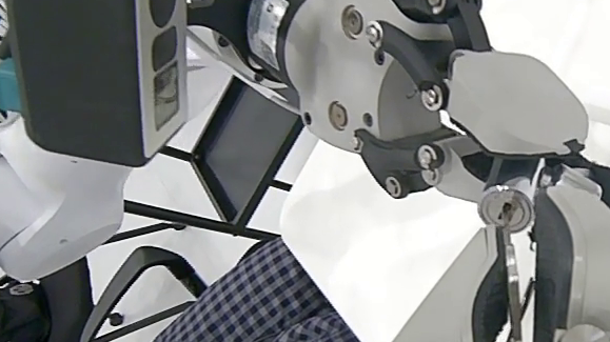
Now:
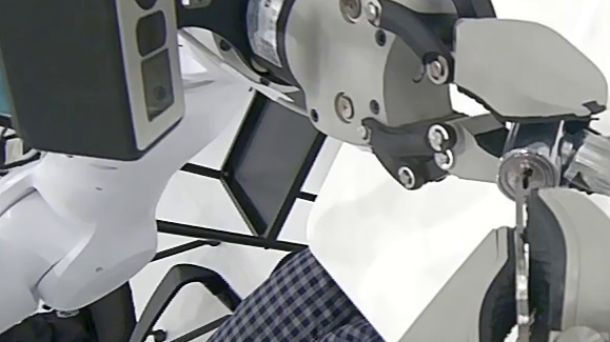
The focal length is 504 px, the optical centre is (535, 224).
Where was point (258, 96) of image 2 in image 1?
[238, 81]
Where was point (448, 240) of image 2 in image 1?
[424, 237]
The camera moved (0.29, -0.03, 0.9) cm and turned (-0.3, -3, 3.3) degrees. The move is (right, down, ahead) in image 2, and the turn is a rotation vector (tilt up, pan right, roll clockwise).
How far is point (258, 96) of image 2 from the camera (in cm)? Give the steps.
Same point in image 1: (238, 81)
Lens distortion: small
Without the rotation = (238, 81) rotated by (0.3, 3, -3.3) degrees = (265, 98)
Disparity in x = 265 - 258 = 7 px, too small to triangulate
Depth by eye ≈ 131.5 cm
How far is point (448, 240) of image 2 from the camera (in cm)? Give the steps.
Same point in image 1: (424, 237)
Lens distortion: small
Without the rotation = (424, 237) rotated by (0.3, 3, -3.3) degrees = (452, 240)
Disparity in x = 452 - 448 = 4 px, too small to triangulate
Depth by eye ≈ 55.8 cm
